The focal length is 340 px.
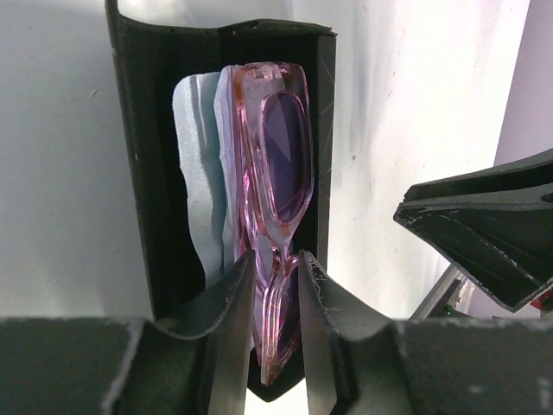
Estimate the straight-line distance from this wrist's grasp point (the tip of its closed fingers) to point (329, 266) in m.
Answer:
0.10

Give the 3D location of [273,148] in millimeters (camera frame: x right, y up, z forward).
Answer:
(-2, 23, 126)

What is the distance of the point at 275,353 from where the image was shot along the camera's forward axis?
156 mm

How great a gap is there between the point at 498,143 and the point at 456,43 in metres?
0.43

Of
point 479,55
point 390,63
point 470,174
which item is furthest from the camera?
point 479,55

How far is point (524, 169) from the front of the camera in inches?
7.10

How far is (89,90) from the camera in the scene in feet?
0.32

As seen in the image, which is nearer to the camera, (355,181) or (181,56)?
(181,56)

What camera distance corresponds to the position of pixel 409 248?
0.36 metres

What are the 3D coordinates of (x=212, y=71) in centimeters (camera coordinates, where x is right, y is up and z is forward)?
(-2.4, 5.0, 12.1)

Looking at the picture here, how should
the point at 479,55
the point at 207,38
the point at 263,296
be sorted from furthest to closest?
the point at 479,55 → the point at 263,296 → the point at 207,38

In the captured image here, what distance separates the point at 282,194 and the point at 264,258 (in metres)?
0.03

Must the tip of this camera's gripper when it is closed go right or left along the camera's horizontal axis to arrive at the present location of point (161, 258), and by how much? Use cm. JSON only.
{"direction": "left", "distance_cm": 4.1}

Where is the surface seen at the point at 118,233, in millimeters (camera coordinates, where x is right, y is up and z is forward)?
(-54, -8, 114)

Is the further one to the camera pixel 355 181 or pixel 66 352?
pixel 355 181

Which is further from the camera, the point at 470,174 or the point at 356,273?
the point at 356,273

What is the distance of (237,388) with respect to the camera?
0.08 metres

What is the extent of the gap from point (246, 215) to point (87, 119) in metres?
0.06

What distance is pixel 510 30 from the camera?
47.1 centimetres

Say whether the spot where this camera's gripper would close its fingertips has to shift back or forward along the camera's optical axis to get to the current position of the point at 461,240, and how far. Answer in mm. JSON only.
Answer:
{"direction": "forward", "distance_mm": 36}

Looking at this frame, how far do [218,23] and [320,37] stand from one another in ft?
0.12

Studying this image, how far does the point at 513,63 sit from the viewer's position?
1.805 feet

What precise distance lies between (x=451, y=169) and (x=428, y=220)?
0.26 metres

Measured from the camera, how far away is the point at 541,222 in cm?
15.7

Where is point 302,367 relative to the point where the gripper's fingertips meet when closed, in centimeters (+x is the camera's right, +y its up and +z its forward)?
(1.4, -6.4, 2.6)

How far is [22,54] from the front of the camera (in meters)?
0.08

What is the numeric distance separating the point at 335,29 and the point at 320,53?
0.211 feet
